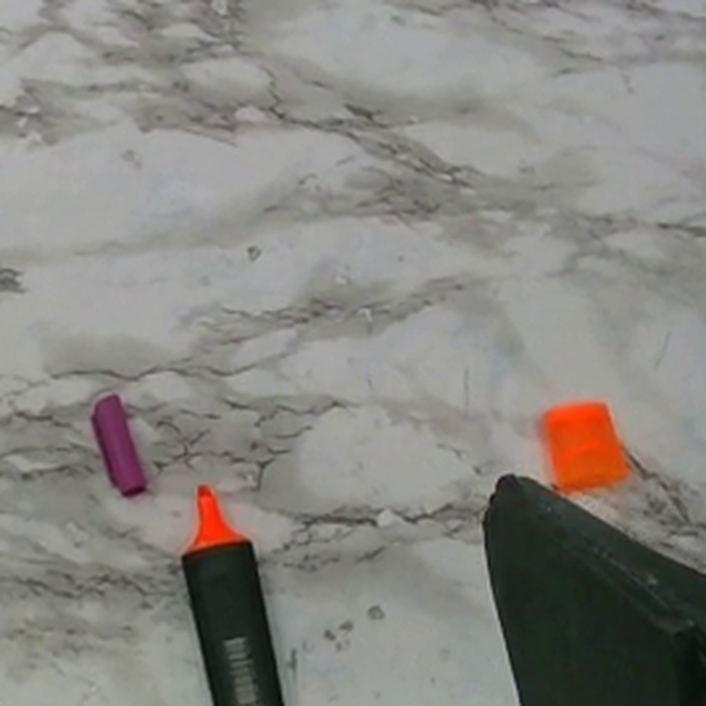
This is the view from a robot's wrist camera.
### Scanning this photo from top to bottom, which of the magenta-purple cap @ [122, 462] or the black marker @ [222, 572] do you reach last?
the black marker

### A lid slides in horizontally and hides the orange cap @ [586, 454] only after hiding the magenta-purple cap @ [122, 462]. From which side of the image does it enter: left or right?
left

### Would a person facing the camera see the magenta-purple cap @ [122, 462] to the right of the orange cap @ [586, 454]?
yes

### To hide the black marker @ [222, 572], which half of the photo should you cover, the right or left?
left

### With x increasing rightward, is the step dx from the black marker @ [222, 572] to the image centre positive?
yes

